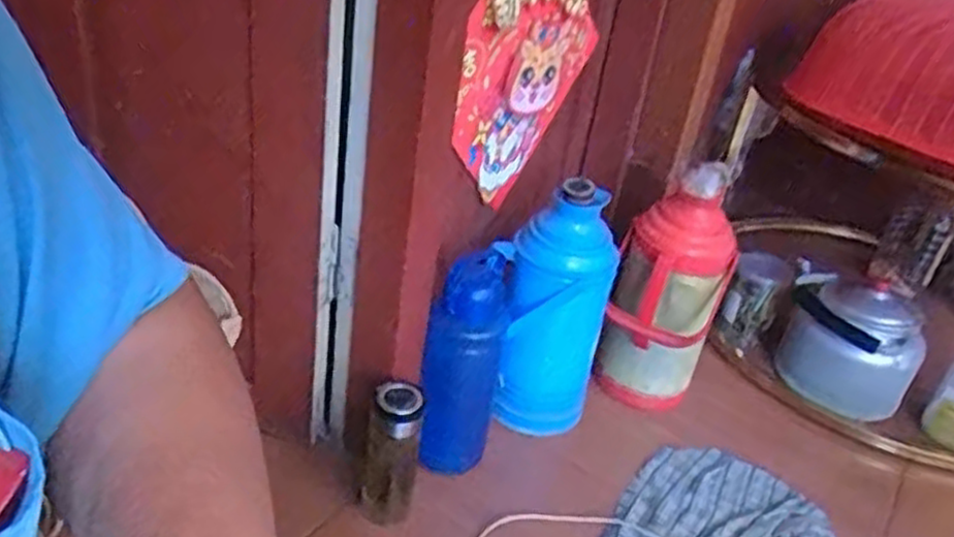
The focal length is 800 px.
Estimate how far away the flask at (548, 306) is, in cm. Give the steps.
Opposite edges: (563, 181), (561, 434)
Real span ≈ 34.9 cm
Span in the image = √((563 - 561)² + (434 - 181)²) = 253 px
Distance from the camera = focal length × real span / span in the image = 800 × 34.9 / 253 = 110.4 cm
